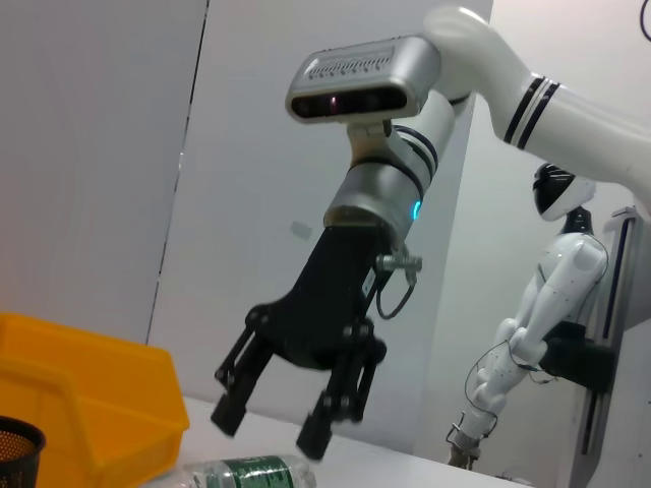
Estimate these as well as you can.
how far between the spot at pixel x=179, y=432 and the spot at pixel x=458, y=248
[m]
2.140 meters.
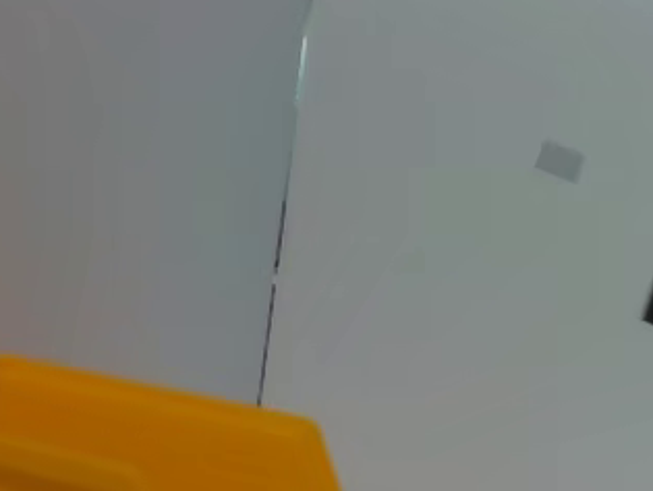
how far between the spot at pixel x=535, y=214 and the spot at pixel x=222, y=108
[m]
0.220 meters.
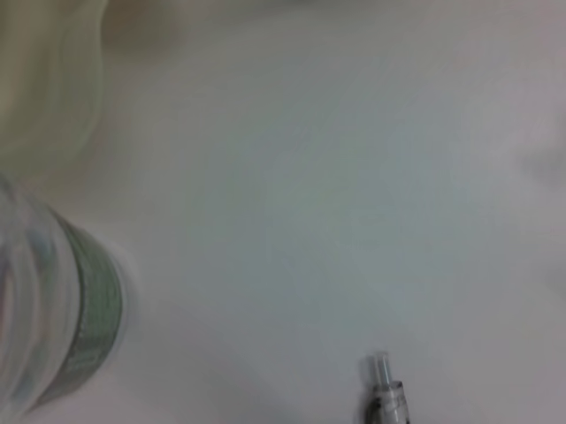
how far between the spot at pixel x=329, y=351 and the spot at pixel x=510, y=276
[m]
0.080 meters.
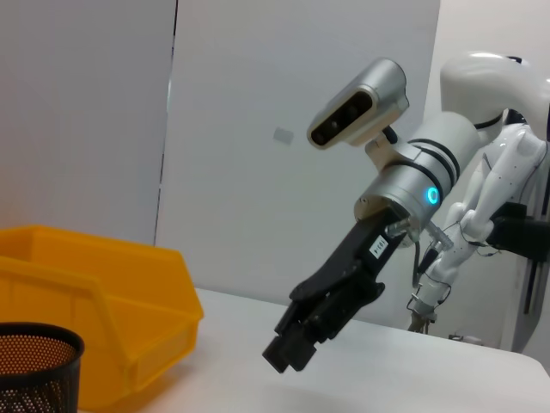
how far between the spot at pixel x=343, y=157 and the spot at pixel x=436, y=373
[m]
0.336 meters.
